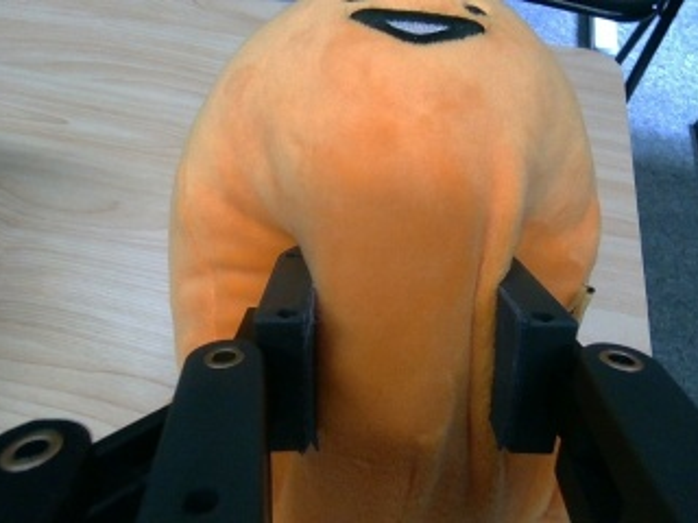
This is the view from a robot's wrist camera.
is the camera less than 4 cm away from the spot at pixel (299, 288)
no
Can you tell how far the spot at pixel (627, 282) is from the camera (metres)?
0.270 m
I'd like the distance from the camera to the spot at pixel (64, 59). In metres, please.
0.373 m
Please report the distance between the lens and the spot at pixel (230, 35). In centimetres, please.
39.3 cm
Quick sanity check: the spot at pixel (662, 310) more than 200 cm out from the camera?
no
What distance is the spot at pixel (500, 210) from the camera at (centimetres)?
7.9 cm
